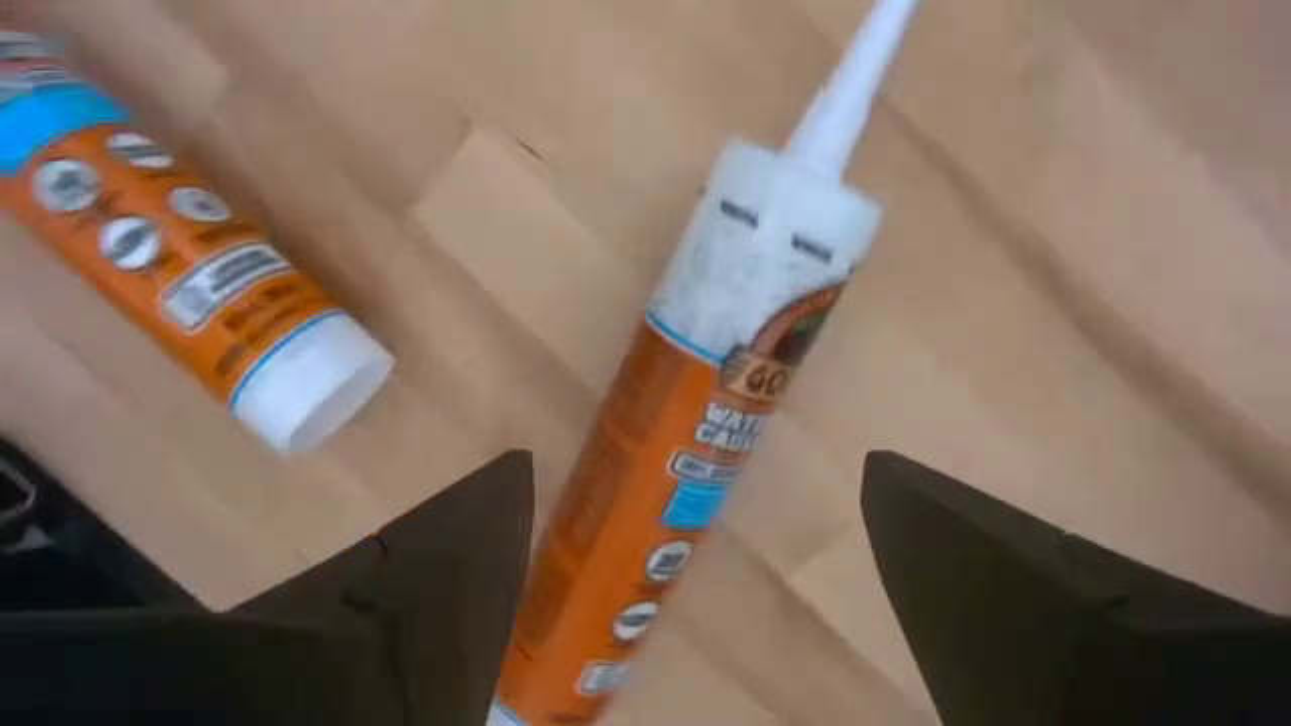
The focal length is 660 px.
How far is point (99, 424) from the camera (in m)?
0.273
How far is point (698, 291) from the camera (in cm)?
17.5
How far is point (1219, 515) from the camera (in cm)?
21.9
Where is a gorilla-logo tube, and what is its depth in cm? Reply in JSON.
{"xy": [707, 432], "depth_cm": 18.6}
